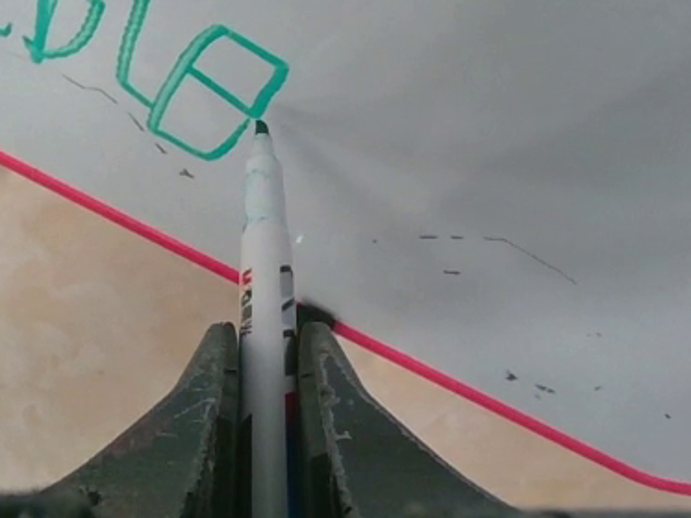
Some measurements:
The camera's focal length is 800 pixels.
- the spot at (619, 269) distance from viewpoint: 19.1 centimetres
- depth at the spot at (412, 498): 7.2 centimetres
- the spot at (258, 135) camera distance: 18.0 centimetres
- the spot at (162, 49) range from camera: 18.4 centimetres
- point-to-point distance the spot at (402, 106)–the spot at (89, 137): 9.6 centimetres
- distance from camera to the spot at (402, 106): 17.2 centimetres
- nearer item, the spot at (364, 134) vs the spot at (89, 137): the spot at (364, 134)
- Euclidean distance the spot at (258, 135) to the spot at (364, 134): 2.4 centimetres
